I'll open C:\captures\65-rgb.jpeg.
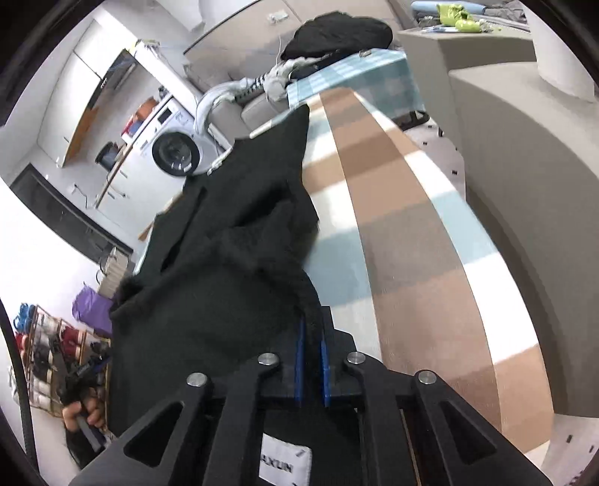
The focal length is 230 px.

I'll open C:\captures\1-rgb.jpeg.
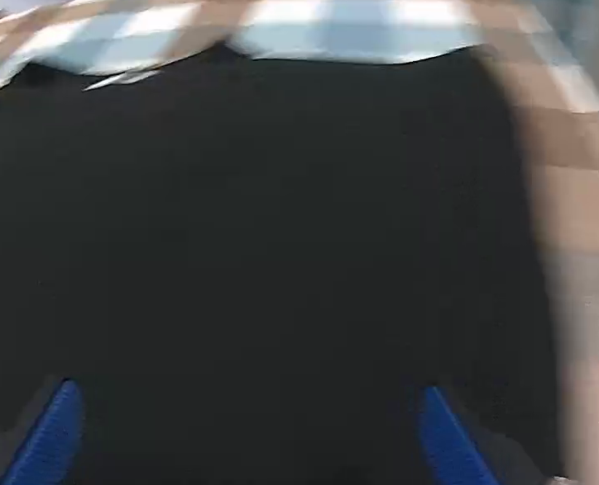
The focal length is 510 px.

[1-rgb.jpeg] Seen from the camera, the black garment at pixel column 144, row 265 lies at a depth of 239mm.
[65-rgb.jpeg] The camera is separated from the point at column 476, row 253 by 124mm.
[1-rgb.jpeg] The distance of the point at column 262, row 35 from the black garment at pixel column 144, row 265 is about 289mm.
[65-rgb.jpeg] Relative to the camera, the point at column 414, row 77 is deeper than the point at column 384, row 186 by 434mm.
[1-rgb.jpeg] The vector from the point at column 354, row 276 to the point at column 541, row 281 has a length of 90mm.
